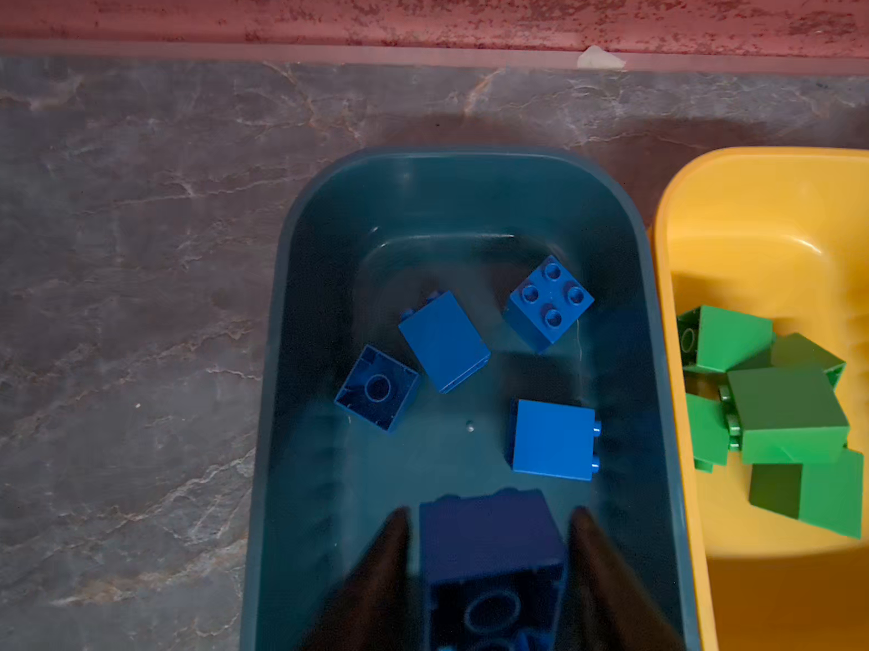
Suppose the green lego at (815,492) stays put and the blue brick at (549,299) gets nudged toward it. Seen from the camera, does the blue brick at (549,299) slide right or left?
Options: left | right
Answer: right
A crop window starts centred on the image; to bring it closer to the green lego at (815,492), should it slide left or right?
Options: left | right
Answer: right
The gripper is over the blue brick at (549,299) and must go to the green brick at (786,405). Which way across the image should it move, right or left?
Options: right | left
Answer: right
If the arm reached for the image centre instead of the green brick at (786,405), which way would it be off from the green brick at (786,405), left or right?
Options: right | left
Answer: left
